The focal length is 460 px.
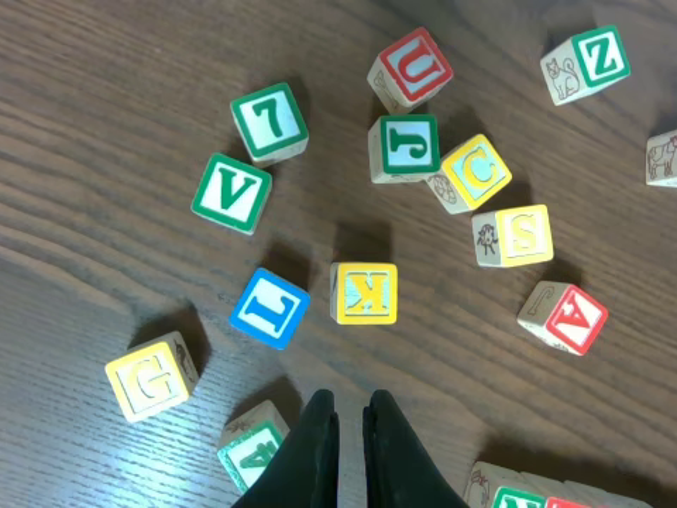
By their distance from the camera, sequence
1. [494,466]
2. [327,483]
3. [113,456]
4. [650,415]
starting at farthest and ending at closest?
[650,415] → [494,466] → [113,456] → [327,483]

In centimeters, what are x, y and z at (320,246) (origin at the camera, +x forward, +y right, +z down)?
(25.4, -1.0, -0.4)

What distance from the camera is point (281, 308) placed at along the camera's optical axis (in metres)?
0.22

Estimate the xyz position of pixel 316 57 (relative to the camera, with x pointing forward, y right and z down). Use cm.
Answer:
(25.4, -1.2, -10.9)

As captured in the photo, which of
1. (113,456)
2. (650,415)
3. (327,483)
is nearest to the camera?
(327,483)

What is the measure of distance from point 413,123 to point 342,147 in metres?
0.04

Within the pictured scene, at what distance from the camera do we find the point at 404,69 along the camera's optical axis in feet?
0.76

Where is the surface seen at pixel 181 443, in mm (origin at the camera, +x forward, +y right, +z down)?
(244, -83, 101)

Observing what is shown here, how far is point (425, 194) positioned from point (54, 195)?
0.646 ft

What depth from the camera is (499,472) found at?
25.5 centimetres

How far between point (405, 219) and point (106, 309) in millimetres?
167

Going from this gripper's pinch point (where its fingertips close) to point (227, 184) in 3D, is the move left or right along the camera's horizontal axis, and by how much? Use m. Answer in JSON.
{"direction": "left", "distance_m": 0.053}

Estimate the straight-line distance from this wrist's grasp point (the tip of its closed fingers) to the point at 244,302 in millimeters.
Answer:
132

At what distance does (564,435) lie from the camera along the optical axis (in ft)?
0.90

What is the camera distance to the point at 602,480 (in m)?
0.28

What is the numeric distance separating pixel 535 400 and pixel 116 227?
0.842 ft

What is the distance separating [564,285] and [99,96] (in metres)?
0.27

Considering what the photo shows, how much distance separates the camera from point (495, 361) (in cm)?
26.8

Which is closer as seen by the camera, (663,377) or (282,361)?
(282,361)

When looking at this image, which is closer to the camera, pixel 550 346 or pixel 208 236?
pixel 208 236

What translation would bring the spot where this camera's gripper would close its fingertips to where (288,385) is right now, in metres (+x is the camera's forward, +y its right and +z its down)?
(0.156, -0.028, 0.038)

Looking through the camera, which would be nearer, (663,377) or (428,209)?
(428,209)

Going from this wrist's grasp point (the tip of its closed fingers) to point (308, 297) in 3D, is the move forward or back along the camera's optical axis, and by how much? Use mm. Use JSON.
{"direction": "forward", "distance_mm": 128}

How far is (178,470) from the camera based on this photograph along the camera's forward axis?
24.3cm

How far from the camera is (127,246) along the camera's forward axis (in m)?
0.24

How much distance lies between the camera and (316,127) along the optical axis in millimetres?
254

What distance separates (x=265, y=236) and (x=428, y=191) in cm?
9.5
